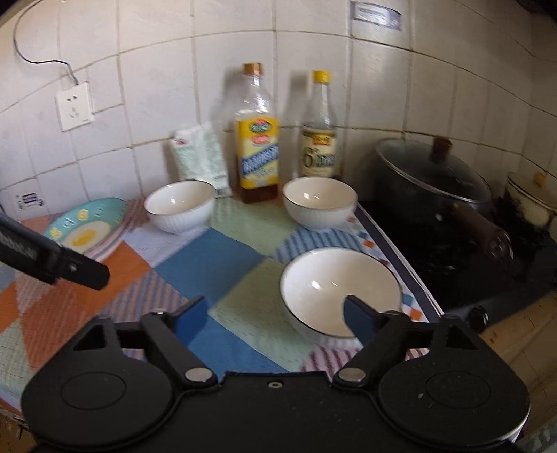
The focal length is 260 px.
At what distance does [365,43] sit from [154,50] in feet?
1.36

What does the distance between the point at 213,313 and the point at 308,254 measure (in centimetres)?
12.8

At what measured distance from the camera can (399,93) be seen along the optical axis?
18.13 inches

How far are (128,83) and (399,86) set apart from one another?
0.57m

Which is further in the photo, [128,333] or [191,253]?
[191,253]

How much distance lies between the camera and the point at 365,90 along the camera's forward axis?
45.4 centimetres

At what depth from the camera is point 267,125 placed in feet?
1.37

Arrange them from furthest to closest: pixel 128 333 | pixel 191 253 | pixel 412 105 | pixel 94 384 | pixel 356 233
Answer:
1. pixel 412 105
2. pixel 356 233
3. pixel 191 253
4. pixel 128 333
5. pixel 94 384

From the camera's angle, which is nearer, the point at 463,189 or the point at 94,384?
the point at 94,384

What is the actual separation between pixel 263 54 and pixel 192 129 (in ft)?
0.66

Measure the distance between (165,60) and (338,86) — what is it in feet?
1.13

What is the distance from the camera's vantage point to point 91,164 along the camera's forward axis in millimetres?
452

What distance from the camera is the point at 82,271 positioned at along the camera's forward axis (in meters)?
0.13

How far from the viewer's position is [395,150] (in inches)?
16.91

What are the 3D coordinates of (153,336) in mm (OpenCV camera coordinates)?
(-39, 31, 72)

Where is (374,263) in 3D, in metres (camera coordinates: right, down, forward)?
(0.108, 0.025, 0.263)

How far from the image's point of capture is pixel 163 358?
63 mm

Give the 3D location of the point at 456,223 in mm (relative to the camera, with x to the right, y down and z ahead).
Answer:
(238, -22, 277)

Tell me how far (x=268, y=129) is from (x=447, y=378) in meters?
0.44

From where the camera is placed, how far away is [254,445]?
0.04m

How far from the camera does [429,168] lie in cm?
37.2

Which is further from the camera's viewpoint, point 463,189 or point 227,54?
point 227,54

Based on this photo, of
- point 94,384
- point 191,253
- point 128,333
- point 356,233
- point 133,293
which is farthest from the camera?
point 356,233
